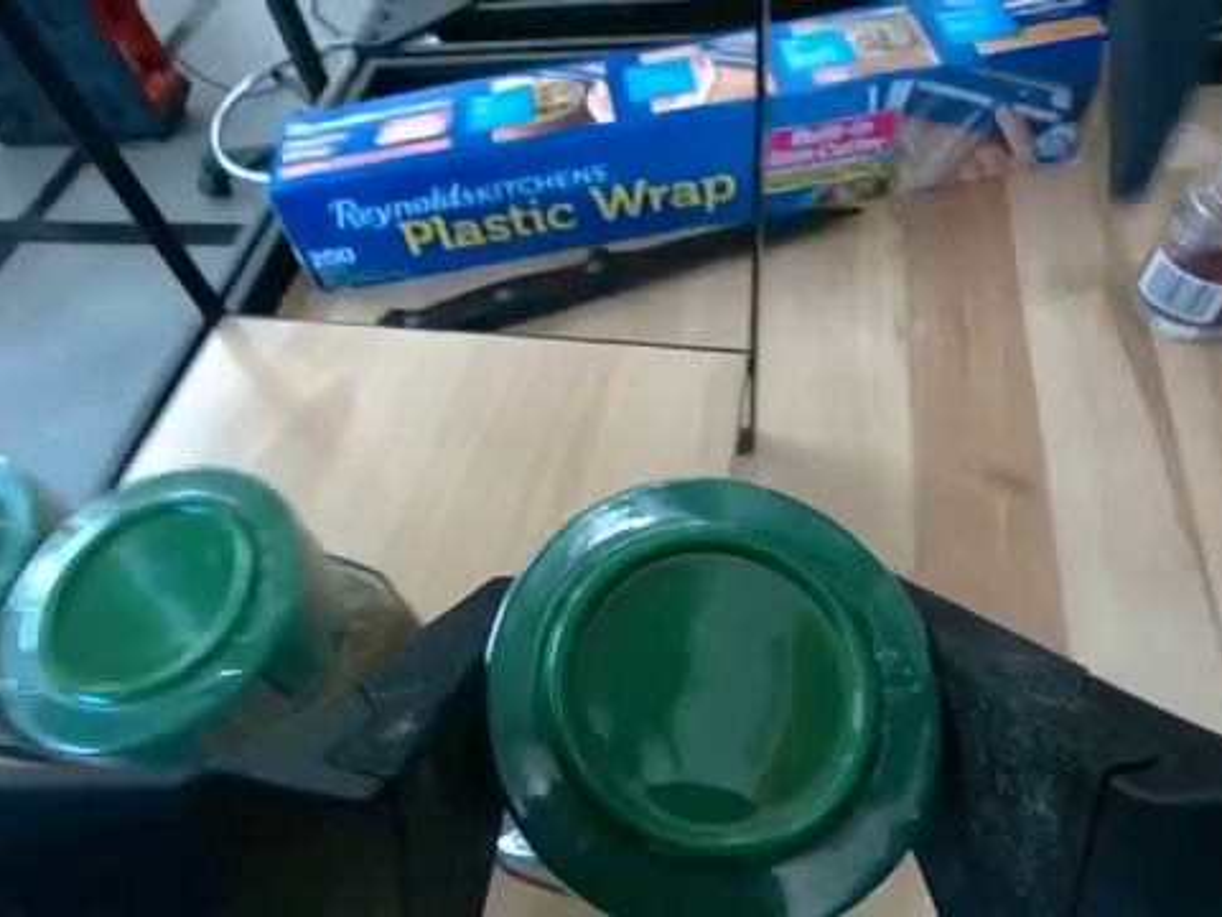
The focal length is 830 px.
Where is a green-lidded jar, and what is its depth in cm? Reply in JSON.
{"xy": [714, 676], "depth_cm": 7.9}
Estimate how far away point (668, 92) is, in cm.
33.3
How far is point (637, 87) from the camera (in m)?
0.34
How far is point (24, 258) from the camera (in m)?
1.79
